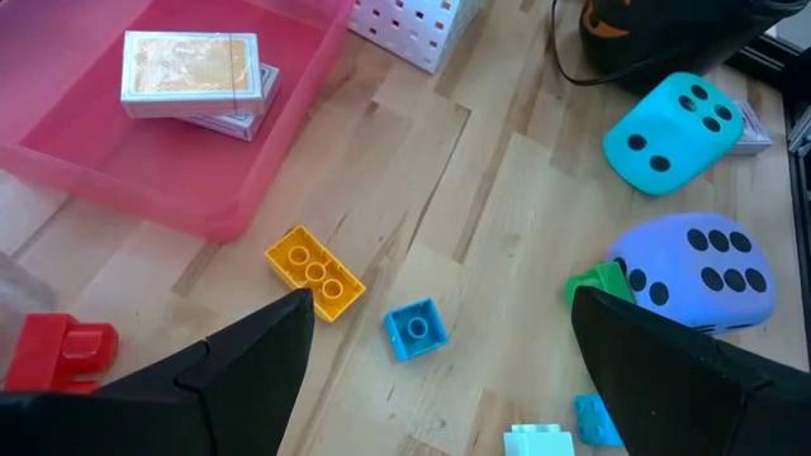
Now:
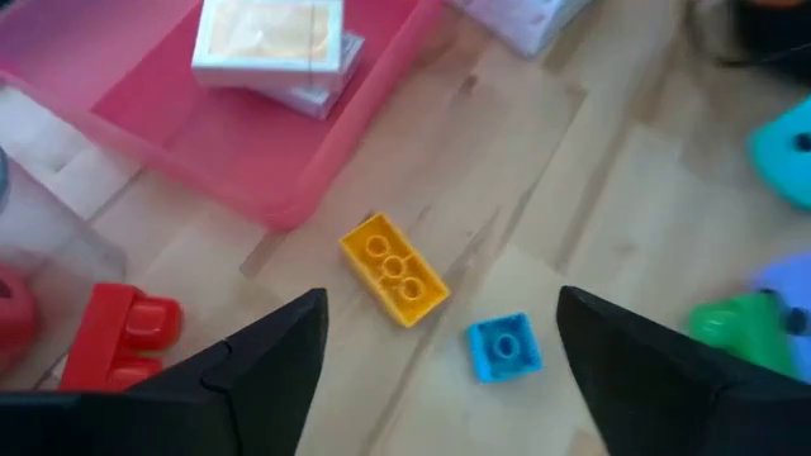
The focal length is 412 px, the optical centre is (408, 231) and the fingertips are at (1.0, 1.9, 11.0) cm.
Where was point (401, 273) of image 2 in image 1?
[322, 276]
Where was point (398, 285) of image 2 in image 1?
[320, 287]
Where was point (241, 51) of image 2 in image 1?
[167, 85]
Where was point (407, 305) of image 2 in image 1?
[329, 303]
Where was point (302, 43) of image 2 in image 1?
[224, 75]
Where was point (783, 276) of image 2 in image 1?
[631, 247]
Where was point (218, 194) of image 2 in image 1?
[155, 213]
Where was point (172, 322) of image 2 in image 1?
[108, 345]
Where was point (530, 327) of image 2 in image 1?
[436, 309]
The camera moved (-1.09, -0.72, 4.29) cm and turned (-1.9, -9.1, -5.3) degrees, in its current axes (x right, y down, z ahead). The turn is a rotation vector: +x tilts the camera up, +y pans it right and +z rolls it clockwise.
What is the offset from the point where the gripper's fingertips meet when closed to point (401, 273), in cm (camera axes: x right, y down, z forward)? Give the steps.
Same point in image 1: (322, 276)
Lens distortion: small
With the camera's turn undone = (322, 276) rotated by (1.9, 9.1, 5.3) degrees = (386, 256)
Shift in y = 256 - 273 = -17 px
Pixels from centre = 256 - 231 = 25 px
Depth = (focal length * move down - pixels from centre * move ahead) / shift = (412 * (-0.72) - 25 * 4.29) / (-17) = (-296.64 - 107.25) / (-17) = -403.89 / (-17) = 23.8 cm
Right of the camera = (x - centre x) * depth / focal length = (401 - 408) * 23.8 / 412 = -0.4 cm
Down from the camera = (y - centre y) * depth / focal length = (273 - 231) * 23.8 / 412 = 2.4 cm
From the fingertips = (right, down, depth) - fingertips = (-0.4, 2.4, 23.8) - (1.0, 1.9, 11.0) = (-1.4, 0.5, 12.8) cm
Between the fingers? no
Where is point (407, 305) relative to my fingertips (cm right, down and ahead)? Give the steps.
Same point in image 1: (329, 303)
Lens distortion: small
With the camera's turn undone = (329, 303) rotated by (1.9, 9.1, 5.3) degrees = (390, 283)
Shift in y = 283 - 305 = -22 px
Pixels from centre = 283 - 231 = 52 px
Depth = (focal length * move down - pixels from centre * move ahead) / shift = (412 * (-0.72) - 52 * 4.29) / (-22) = (-296.64 - 223.08) / (-22) = -519.72 / (-22) = 23.6 cm
Right of the camera = (x - centre x) * depth / focal length = (407 - 408) * 23.6 / 412 = -0.1 cm
Down from the camera = (y - centre y) * depth / focal length = (305 - 231) * 23.6 / 412 = 4.2 cm
From the fingertips = (right, down, depth) - fingertips = (-0.1, 4.2, 23.6) - (1.0, 1.9, 11.0) = (-1.1, 2.3, 12.6) cm
Between the fingers? no
